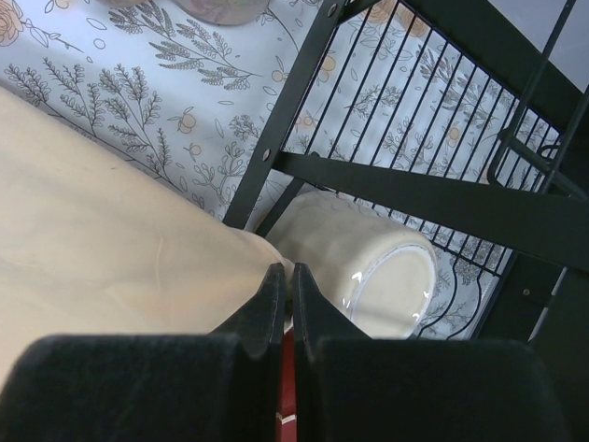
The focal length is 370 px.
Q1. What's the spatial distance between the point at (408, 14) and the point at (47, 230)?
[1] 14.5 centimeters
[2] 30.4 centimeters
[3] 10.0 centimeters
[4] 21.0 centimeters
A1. 2

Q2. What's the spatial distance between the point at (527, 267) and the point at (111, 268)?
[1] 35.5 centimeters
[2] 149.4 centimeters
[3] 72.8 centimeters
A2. 1

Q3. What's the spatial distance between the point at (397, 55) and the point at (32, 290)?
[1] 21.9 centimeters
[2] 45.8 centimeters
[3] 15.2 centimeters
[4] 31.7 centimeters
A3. 4

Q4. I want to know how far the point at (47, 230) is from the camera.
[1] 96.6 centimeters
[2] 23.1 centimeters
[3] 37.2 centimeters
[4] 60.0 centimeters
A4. 2

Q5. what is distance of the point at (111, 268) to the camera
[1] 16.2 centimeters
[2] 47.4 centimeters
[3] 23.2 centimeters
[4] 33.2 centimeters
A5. 3

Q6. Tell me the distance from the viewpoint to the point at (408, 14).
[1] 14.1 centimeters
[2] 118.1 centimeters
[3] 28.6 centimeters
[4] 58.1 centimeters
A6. 3

